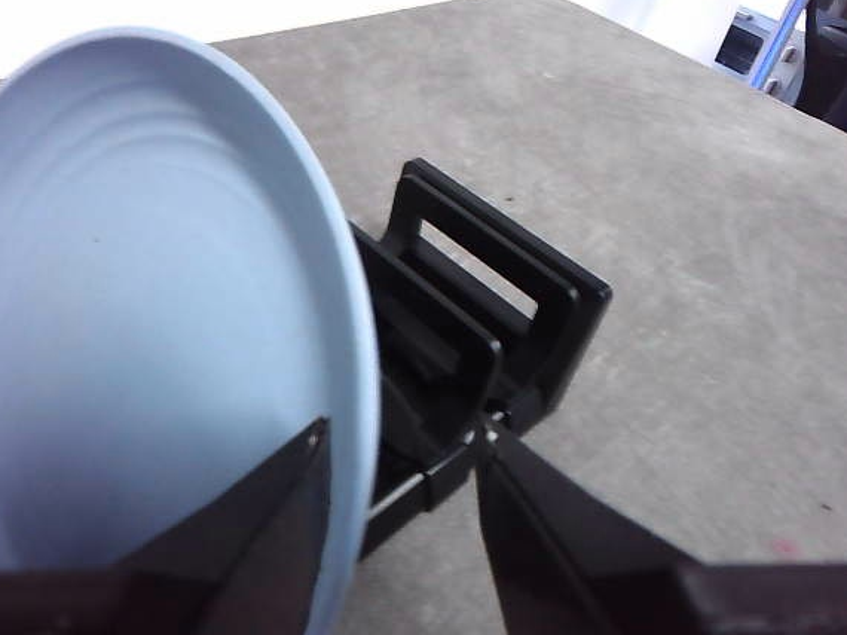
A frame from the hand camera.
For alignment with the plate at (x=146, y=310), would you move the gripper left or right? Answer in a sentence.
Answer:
For alignment with the plate at (x=146, y=310), the direction of travel is left.
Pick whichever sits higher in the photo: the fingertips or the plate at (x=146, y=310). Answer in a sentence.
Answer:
In the photo, the plate at (x=146, y=310) appears higher than the fingertips.
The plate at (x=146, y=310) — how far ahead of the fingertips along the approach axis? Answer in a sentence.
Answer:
The fingertips would come level with the plate at (x=146, y=310) after a forward move of 0.059 m.
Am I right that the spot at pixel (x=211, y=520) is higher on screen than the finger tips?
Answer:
No.
